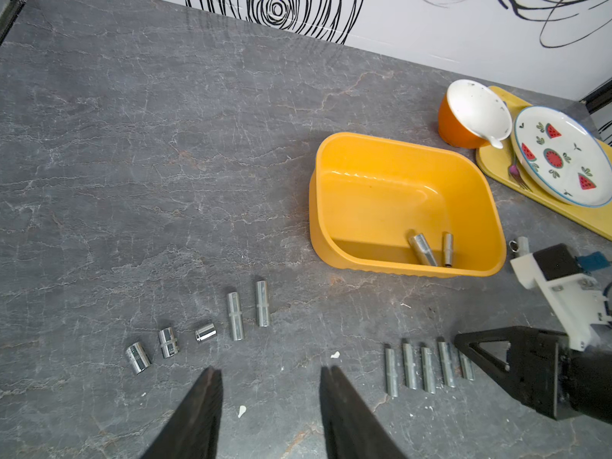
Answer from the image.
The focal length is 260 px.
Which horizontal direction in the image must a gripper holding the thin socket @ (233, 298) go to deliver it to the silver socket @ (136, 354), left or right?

left

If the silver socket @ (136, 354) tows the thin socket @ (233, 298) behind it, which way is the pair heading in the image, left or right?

left

